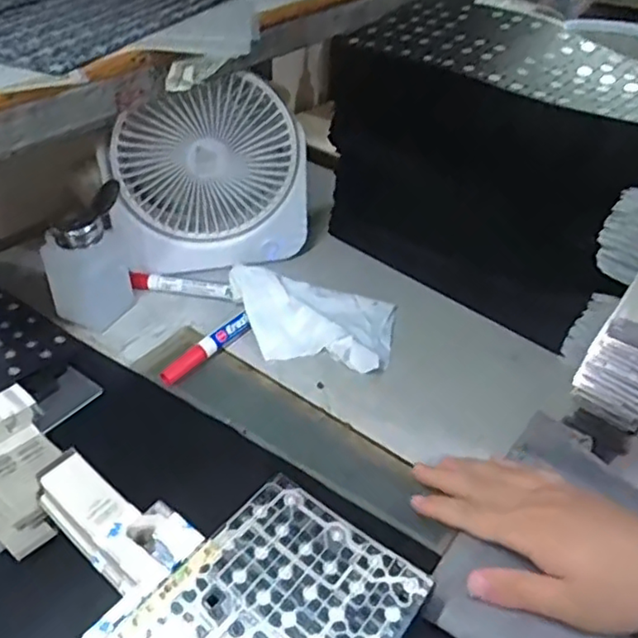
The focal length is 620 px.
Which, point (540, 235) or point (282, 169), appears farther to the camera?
point (282, 169)

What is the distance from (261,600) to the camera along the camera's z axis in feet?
1.173

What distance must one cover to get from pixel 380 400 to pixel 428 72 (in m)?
0.269

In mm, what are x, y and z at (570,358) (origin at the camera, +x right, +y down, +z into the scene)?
(220, 34, 547)

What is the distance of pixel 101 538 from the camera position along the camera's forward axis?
37.6cm

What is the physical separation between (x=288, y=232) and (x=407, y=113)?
17.3 cm

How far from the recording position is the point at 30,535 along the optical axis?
39.2 centimetres

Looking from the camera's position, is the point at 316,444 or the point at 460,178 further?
the point at 460,178

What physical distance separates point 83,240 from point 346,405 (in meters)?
0.263

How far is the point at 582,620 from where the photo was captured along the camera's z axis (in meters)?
0.361

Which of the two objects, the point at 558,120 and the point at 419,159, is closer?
the point at 558,120

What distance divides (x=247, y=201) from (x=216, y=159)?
0.179ft

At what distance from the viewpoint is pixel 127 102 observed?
1.338ft

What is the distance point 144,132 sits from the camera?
1.789ft

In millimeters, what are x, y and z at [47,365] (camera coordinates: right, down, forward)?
(-221, 38, 504)

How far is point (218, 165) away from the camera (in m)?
0.579

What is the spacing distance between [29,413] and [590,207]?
440 mm

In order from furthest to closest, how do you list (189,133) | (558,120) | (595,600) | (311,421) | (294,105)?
1. (294,105)
2. (189,133)
3. (311,421)
4. (558,120)
5. (595,600)

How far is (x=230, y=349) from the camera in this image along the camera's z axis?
0.555 metres

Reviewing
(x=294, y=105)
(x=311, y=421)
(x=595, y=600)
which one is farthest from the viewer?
(x=294, y=105)

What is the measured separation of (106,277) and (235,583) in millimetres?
323

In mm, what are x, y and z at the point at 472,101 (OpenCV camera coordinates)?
(119, -170, 488)

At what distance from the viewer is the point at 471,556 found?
0.399 meters
